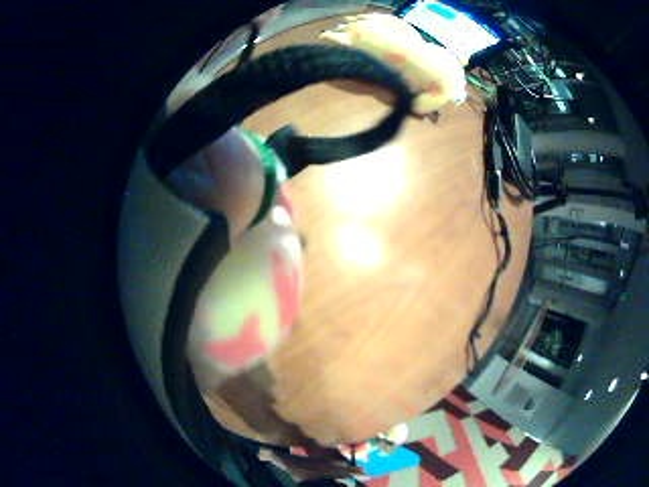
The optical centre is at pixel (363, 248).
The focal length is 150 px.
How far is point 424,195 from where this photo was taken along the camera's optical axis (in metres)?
0.104

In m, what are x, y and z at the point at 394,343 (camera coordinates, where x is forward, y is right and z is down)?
(0.104, 0.024, 0.072)

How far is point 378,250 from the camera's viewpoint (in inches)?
3.80

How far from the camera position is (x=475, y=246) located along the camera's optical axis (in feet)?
0.404

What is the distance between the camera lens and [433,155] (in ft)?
0.340

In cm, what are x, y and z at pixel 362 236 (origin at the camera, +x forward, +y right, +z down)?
(9.3, -0.1, -0.8)

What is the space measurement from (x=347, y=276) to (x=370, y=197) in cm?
5.1

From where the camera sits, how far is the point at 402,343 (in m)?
0.106

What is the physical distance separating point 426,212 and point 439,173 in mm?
36

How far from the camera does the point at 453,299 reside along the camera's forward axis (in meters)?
0.120

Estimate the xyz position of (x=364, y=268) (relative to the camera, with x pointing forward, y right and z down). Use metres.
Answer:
(0.095, 0.001, 0.012)

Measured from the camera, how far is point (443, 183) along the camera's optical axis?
0.352 feet

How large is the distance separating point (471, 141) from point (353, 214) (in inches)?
6.05

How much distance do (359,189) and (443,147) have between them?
8.8 cm

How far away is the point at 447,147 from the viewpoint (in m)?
0.107

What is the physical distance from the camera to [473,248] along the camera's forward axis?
123 millimetres
